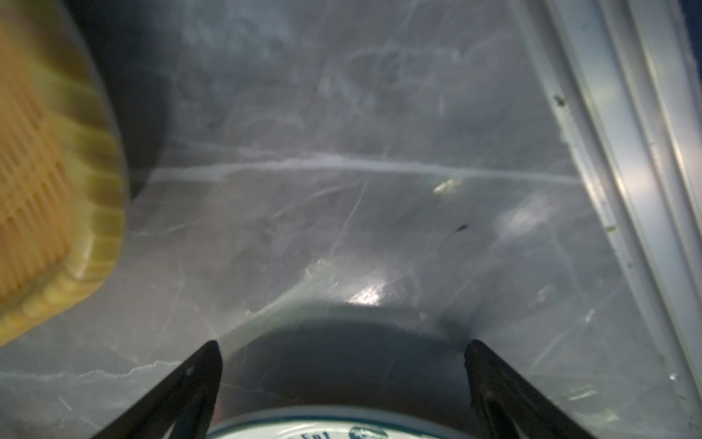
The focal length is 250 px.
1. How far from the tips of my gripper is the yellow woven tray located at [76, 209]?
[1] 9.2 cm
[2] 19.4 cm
[1]
